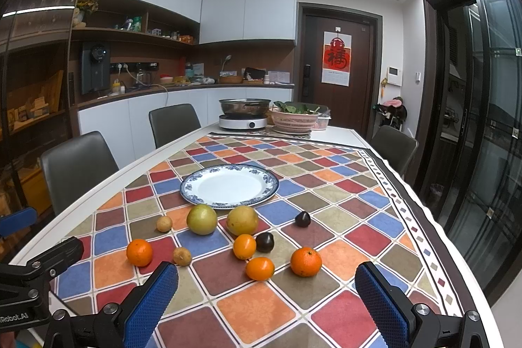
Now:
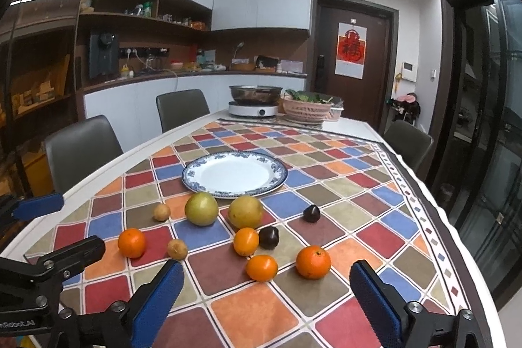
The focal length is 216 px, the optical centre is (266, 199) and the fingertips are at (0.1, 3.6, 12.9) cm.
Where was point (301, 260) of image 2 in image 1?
[294, 260]
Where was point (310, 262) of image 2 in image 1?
[302, 261]
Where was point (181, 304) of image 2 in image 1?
[189, 305]
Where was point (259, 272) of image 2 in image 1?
[257, 272]
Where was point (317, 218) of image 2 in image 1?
[308, 223]
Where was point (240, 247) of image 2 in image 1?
[239, 252]
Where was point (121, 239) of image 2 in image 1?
[129, 250]
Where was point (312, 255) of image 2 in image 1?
[305, 255]
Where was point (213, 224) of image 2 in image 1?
[212, 233]
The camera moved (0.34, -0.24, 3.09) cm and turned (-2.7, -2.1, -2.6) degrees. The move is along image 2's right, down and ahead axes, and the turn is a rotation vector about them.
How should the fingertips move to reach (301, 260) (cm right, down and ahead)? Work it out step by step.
Same point in image 1: (294, 260)
Lens distortion: small
Without the rotation = (294, 260) rotated by (2.7, 2.1, 2.6) degrees = (299, 251)
Shift in y = 251 − 260 = -9 px, too small to triangulate
Depth ≈ 23.1 cm
Right of the camera ≈ 3.8 cm
Down from the camera ≈ 6.8 cm
From the fingertips = (right, down, depth) − fingertips = (3.8, 6.8, 23.1) − (0.1, 3.6, 12.9) = (3.7, 3.2, 10.2) cm
If I closed now, would that point be between the fingertips? no
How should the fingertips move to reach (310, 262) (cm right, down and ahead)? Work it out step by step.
Same point in image 1: (302, 261)
Lens distortion: small
Without the rotation = (302, 261) rotated by (2.7, 2.1, 2.6) degrees = (307, 252)
Shift in y = 252 − 262 = -10 px
Pixels from centre = 252 − 199 = 53 px
Depth = (focal length × move down − pixels from centre × move ahead) ÷ shift = (216 × (-0.24) − 53 × 3.09) ÷ (-10) = (-51.84 − 163.77) ÷ (-10) = -215.61 ÷ (-10) = 21.6 cm
Right of the camera ≈ 4.5 cm
Down from the camera ≈ 6.6 cm
From the fingertips = (right, down, depth) − fingertips = (4.5, 6.6, 21.6) − (0.1, 3.6, 12.9) = (4.4, 3.0, 8.7) cm
If I closed now, would that point be between the fingertips? no
